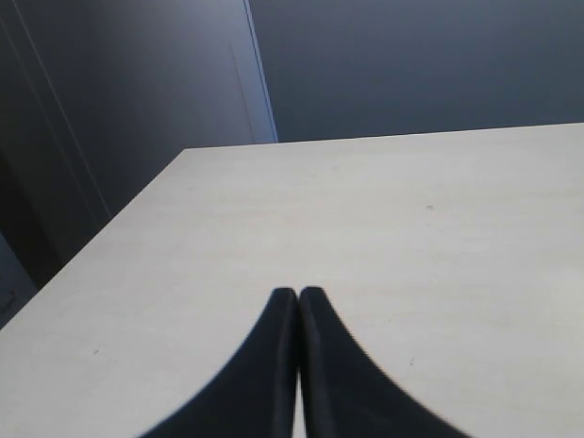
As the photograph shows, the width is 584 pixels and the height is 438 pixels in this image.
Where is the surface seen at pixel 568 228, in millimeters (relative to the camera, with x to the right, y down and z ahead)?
(268, 9, 456)

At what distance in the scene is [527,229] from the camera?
0.46 m

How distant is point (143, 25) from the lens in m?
1.03

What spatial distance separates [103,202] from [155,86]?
0.45 meters

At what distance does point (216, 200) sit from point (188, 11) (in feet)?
1.88

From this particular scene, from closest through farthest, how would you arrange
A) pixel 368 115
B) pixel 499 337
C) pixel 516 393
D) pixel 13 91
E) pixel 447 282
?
pixel 516 393, pixel 499 337, pixel 447 282, pixel 368 115, pixel 13 91

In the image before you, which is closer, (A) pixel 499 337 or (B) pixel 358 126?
(A) pixel 499 337

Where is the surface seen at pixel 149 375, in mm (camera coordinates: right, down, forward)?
(-114, 124, 379)

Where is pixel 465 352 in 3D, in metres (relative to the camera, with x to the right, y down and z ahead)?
(0.127, 0.098, 0.349)

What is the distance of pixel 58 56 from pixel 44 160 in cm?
30.8

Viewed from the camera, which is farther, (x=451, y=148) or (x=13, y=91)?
(x=13, y=91)

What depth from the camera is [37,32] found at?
115.8 cm

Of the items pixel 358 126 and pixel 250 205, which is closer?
pixel 250 205

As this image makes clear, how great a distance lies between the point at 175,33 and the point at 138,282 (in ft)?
2.38

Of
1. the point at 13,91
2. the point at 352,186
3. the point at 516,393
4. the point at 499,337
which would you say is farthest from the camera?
the point at 13,91

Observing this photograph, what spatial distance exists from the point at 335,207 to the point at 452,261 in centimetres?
16.5

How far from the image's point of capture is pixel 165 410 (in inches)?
13.66

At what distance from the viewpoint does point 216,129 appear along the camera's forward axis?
1148 mm

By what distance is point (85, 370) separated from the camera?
1.301 feet

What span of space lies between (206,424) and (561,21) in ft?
3.26

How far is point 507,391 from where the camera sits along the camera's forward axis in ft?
1.04

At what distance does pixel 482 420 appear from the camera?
30.2 cm

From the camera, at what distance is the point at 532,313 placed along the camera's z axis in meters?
0.37
